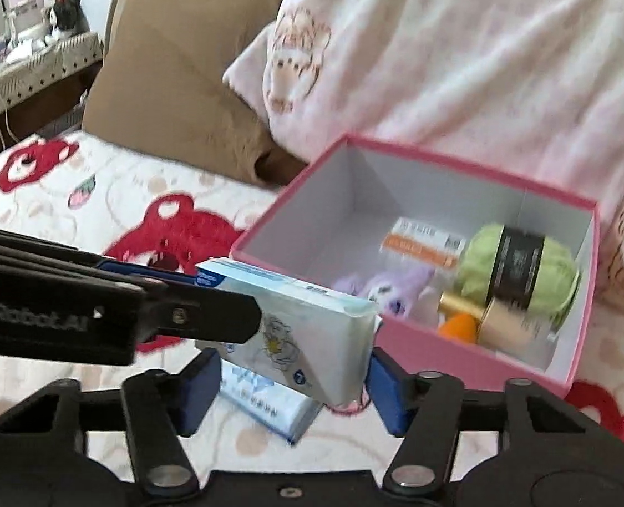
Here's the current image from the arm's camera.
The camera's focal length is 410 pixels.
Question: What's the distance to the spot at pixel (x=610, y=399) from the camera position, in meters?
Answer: 0.287 m

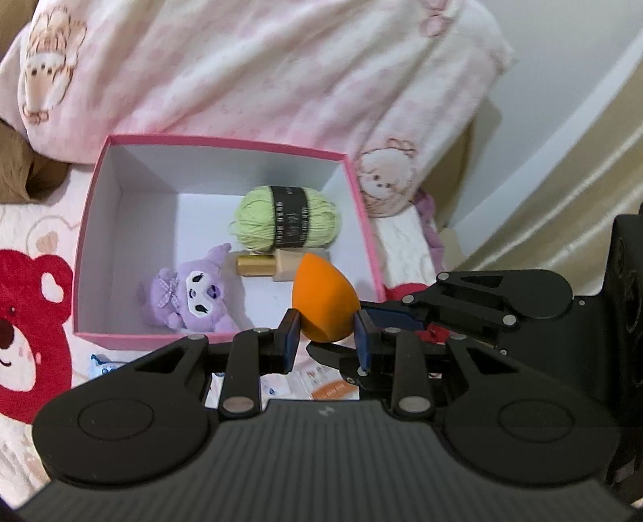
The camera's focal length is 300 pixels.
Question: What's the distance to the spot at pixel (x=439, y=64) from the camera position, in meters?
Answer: 0.309 m

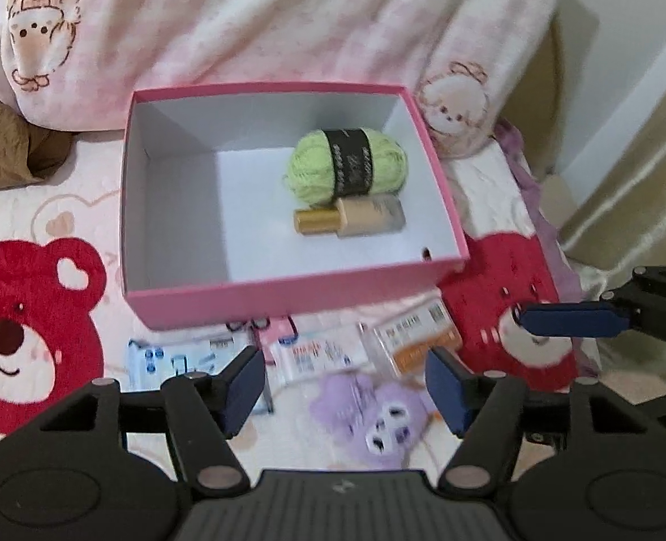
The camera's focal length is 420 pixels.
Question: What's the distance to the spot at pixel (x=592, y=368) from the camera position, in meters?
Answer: 0.448 m

